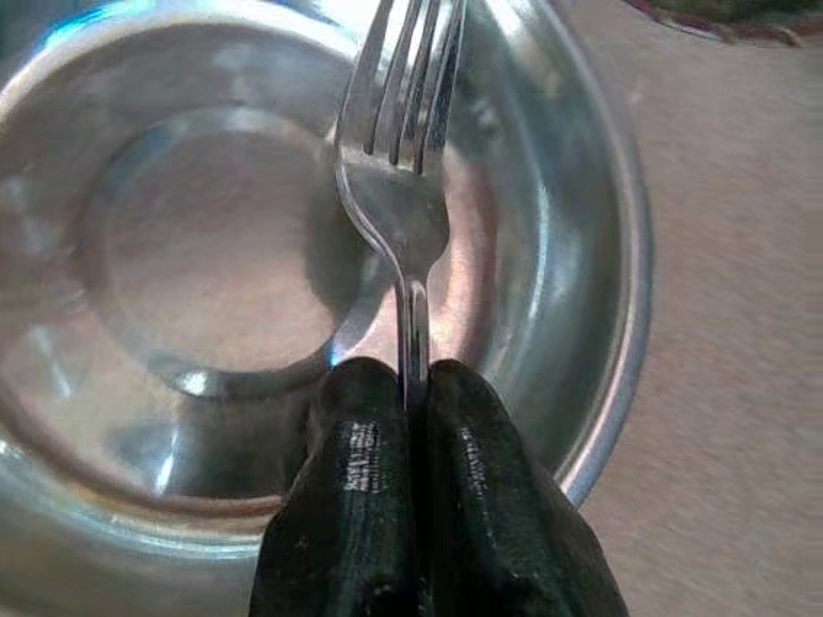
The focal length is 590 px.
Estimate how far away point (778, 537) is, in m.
0.136
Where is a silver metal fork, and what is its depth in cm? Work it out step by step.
Pixel: (394, 108)
Opposite edges: (343, 205), (447, 212)
Size in pixels = sqrt((447 - 343)^2 + (212 - 205)^2) = 104 px
True size ≈ 2.3 cm
Distance from the camera = focal length * true size / size in pixels = 590 * 2.3 / 104 = 13.0 cm
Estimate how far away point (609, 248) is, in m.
0.144
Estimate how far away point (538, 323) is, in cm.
14.0
